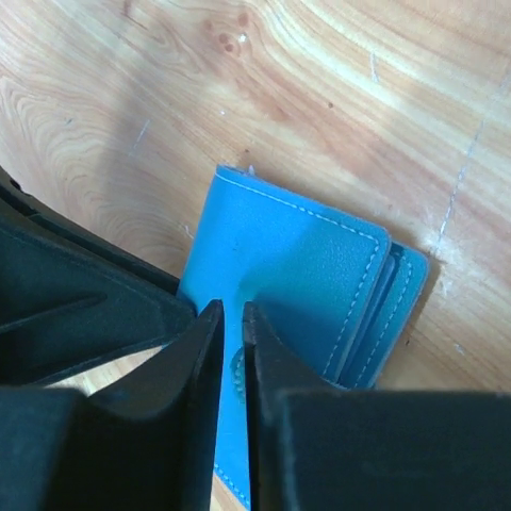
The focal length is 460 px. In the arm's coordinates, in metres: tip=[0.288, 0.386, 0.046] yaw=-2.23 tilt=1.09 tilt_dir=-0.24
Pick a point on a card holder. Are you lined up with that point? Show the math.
Card holder: at (286, 254)
Where the gripper would land if lowered vertically: (250, 311)
Offset right in the image ≈ 0.016 m
Offset up in the image ≈ 0.019 m
Image right, in the arm's axes = (cos(yaw), sin(yaw)) = (cos(-2.23), sin(-2.23)) = (-0.612, -0.790)
Image up, in the arm's axes = (-sin(yaw), cos(yaw)) = (0.790, -0.612)
Move = offset right × image right + offset up × image up = 0.016 × (-0.612, -0.790) + 0.019 × (0.790, -0.612) = (0.005, -0.024) m
New position = tip + move = (0.288, 0.386) + (0.005, -0.024) = (0.293, 0.362) m
Length of the move = √(0.005² + (-0.024)²) = 0.025 m
Lined up (within 0.02 m)? 0.025 ≥ 0.02, so no
